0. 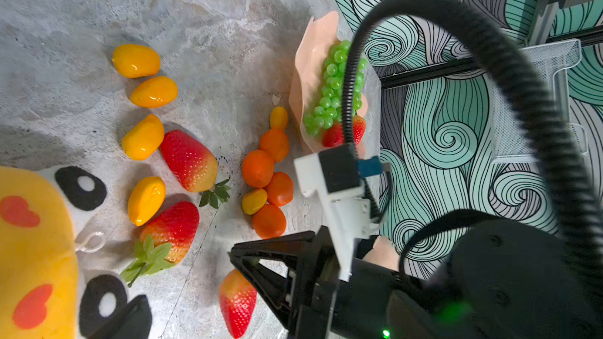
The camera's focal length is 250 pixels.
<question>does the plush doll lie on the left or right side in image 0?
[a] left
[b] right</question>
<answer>a</answer>
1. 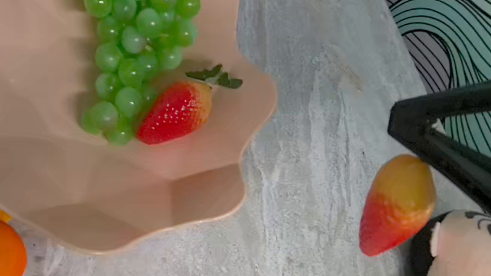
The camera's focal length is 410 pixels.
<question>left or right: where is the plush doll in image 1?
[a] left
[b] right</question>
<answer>b</answer>
